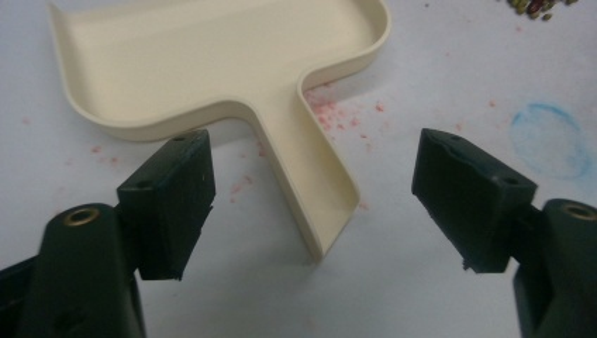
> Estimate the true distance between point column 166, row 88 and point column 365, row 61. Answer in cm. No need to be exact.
Approximately 11 centimeters.
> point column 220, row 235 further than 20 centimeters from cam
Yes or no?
No.
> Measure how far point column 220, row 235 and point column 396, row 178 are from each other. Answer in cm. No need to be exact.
Approximately 9 centimeters.
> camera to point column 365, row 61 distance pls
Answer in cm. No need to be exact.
Approximately 17 centimeters.
